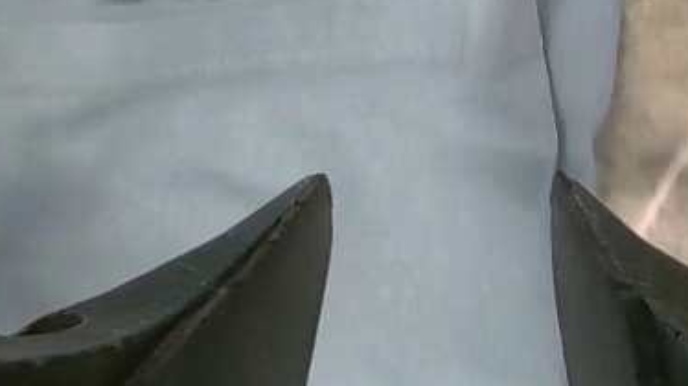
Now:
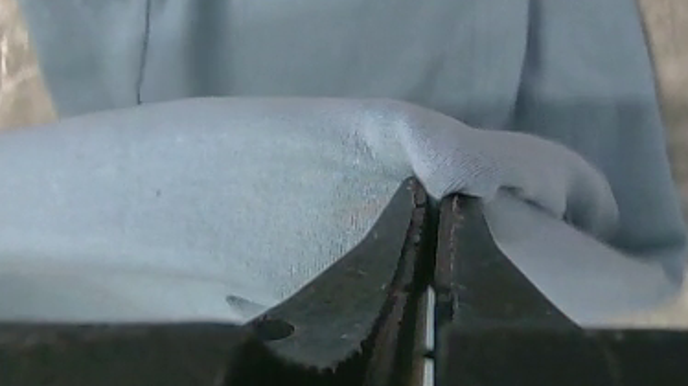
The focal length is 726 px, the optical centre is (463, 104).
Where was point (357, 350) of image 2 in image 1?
on the gripper
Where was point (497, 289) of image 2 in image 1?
on the gripper
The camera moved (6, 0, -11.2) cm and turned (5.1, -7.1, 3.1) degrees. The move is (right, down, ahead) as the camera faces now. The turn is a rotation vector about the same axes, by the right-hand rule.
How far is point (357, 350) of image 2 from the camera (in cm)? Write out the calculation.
In image 1: it moves with the camera, so can't triangulate
Depth by eye ≈ 6.5 cm
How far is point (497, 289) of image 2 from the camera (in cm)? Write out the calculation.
In image 1: it moves with the camera, so can't triangulate
Depth by eye ≈ 8.8 cm
